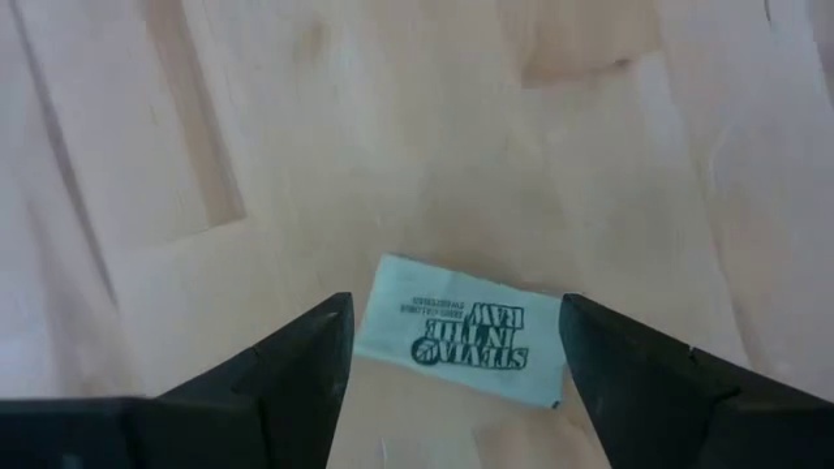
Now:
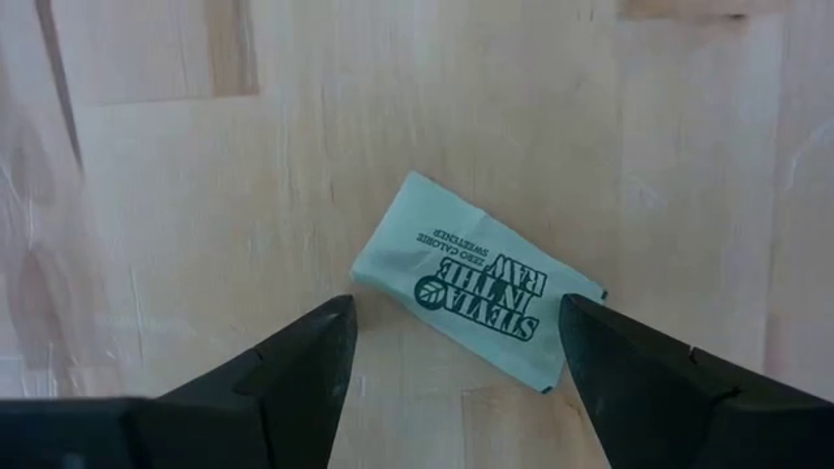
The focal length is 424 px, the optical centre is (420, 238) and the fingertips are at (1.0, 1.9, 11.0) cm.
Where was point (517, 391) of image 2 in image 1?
[524, 417]
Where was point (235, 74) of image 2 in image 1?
[225, 206]
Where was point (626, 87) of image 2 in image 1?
[545, 141]
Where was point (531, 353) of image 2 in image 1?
[528, 378]
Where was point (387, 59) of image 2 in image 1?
[343, 166]
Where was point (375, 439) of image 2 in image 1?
out of view
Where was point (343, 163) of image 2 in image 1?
[325, 259]
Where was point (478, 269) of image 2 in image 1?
[460, 321]
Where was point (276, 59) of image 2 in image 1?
[255, 187]
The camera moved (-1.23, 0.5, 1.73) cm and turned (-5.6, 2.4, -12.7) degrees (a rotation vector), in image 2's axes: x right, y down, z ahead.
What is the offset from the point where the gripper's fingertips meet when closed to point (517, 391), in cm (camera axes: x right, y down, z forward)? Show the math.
Match in image 1: (524, 417)
Lens distortion: small
With the camera's turn undone = (524, 417) rotated by (5.6, -2.4, 12.7) degrees = (467, 385)
Disparity in x = 467 - 517 = -50 px
Pixels from centre = 467 - 420 = 47 px
Depth = (focal length * move right - pixels from centre * move ahead) / disparity = (424 * (-1.23) - 47 * 1.73) / (-50) = (-521.52 - 81.31) / (-50) = -602.83 / (-50) = 12.1 cm
Right of the camera = (x - centre x) * depth / focal length = (517 - 420) * 12.1 / 424 = 2.8 cm
Down from the camera = (y - centre y) * depth / focal length = (391 - 238) * 12.1 / 424 = 4.4 cm
Offset = (right, down, depth) - fingertips = (2.8, 4.4, 12.1) - (1.0, 1.9, 11.0) = (1.8, 2.5, 1.1) cm
Between the fingers? no
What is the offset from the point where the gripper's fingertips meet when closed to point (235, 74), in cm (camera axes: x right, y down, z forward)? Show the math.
Match in image 1: (225, 206)
Lens distortion: small
With the camera's turn undone = (225, 206) rotated by (5.6, -2.4, 12.7) degrees = (217, 117)
Disparity in y = 117 - 74 = 43 px
Pixels from centre = 117 - 238 = -121 px
Depth = (focal length * move down - pixels from centre * move ahead) / disparity = (424 * 0.5 - (-121) * 1.73) / 43 = (212 - (-209.33)) / 43 = 421.33 / 43 = 9.8 cm
Right of the camera = (x - centre x) * depth / focal length = (235 - 420) * 9.8 / 424 = -4.3 cm
Down from the camera = (y - centre y) * depth / focal length = (74 - 238) * 9.8 / 424 = -3.8 cm
Offset = (right, down, depth) - fingertips = (-4.3, -3.8, 9.8) - (1.0, 1.9, 11.0) = (-5.3, -5.7, -1.2) cm
Between the fingers? no
